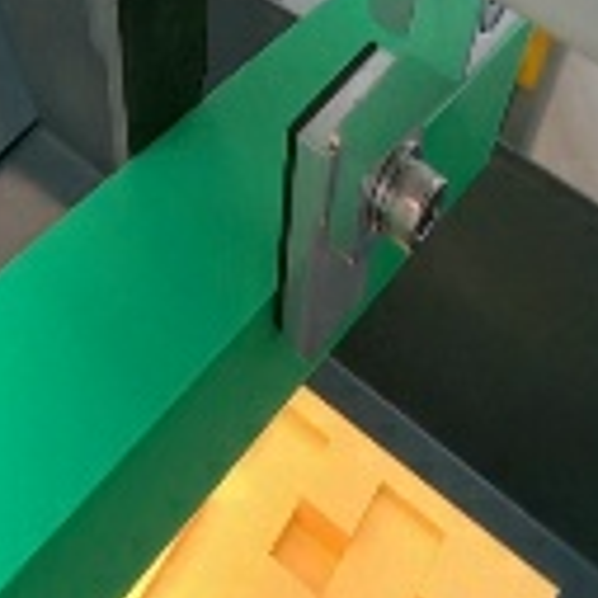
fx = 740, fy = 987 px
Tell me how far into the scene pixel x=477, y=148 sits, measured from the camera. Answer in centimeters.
19.9
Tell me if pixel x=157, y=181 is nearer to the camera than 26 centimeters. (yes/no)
Yes
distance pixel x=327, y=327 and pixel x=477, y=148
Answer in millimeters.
82
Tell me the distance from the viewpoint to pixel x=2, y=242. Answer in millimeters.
529
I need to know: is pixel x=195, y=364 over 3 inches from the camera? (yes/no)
Yes
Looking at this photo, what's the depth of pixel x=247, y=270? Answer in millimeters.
133
